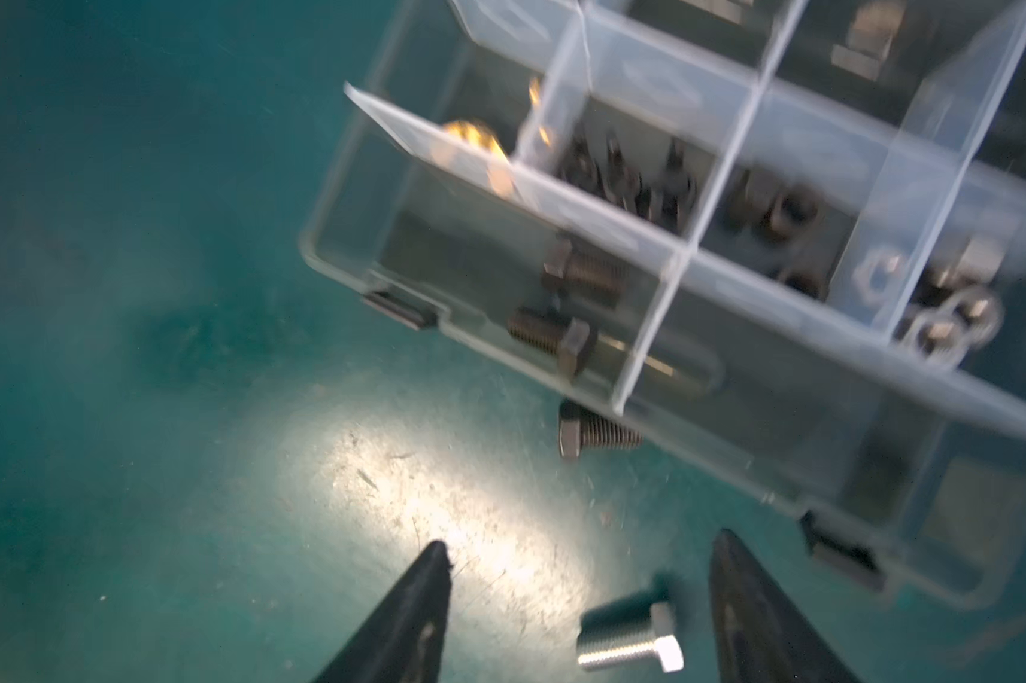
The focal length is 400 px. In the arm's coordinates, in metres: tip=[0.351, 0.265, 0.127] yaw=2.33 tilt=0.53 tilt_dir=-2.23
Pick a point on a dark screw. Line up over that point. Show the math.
Dark screw: pixel (594, 431)
Spot straight below the gripper: (589, 469)
Error right in the image ≈ 0.003 m
Error up in the image ≈ 0.021 m
Image right, in the arm's axes = (cos(yaw), sin(yaw)) = (cos(2.33), sin(2.33)) = (-0.688, 0.725)
Image up, in the arm's axes = (-sin(yaw), cos(yaw)) = (-0.725, -0.688)
Move = error right × image right + error up × image up = 0.003 × (-0.688, 0.725) + 0.021 × (-0.725, -0.688) = (-0.017, -0.012) m
New position = tip + move = (0.351, 0.265) + (-0.017, -0.012) = (0.334, 0.253) m
Distance to move = √((-0.017)² + (-0.012)²) = 0.021 m
Lined up before the move (within 0.02 m)? 0.021 ≥ 0.02, so no
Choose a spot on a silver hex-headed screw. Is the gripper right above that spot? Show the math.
Silver hex-headed screw: pixel (628, 640)
Spot straight below the gripper: (589, 469)
Error right in the image ≈ 0.019 m
Error up in the image ≈ -0.072 m
Image right, in the arm's axes = (cos(yaw), sin(yaw)) = (cos(2.33), sin(2.33)) = (-0.688, 0.725)
Image up, in the arm's axes = (-sin(yaw), cos(yaw)) = (-0.725, -0.688)
Move = error right × image right + error up × image up = 0.019 × (-0.688, 0.725) + (-0.072) × (-0.725, -0.688) = (0.039, 0.063) m
New position = tip + move = (0.351, 0.265) + (0.039, 0.063) = (0.390, 0.328) m
Distance to move = √(0.039² + 0.063²) = 0.074 m
Lined up (within 0.02 m)? 0.074 ≥ 0.02, so no
